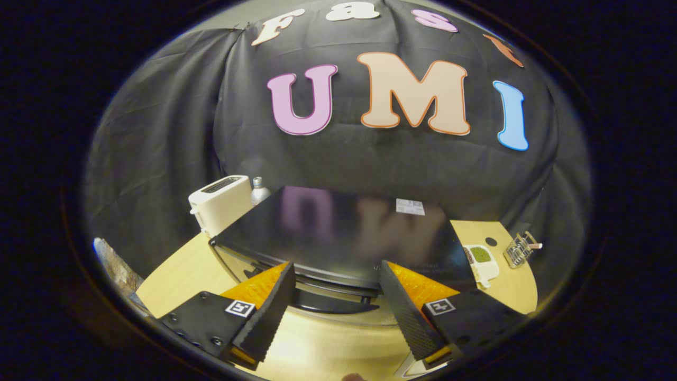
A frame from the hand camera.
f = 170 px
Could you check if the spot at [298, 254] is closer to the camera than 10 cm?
nope
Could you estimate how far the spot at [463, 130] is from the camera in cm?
41.2 cm
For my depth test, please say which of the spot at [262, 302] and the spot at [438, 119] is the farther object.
the spot at [438, 119]
